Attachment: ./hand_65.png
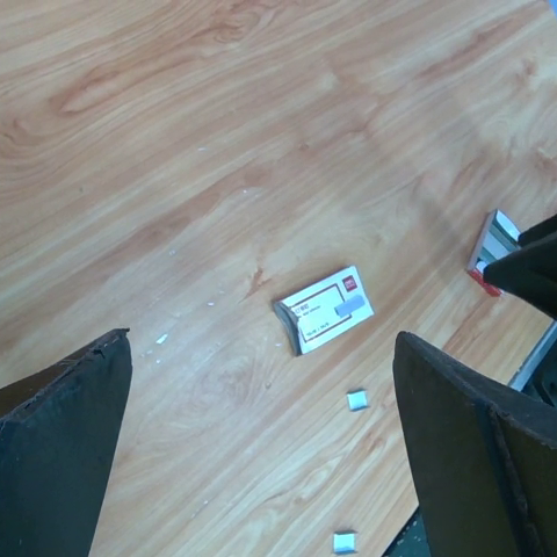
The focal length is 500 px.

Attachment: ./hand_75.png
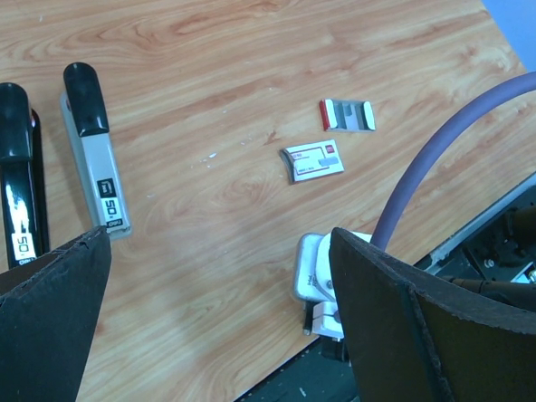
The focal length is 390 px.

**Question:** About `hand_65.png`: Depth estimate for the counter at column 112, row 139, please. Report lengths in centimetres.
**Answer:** 30.9cm from the camera.

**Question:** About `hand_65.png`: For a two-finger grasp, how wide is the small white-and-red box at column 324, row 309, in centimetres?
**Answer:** My estimate is 4.0cm.

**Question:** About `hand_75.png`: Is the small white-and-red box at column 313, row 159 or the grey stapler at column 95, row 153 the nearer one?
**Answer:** The grey stapler, it seems.

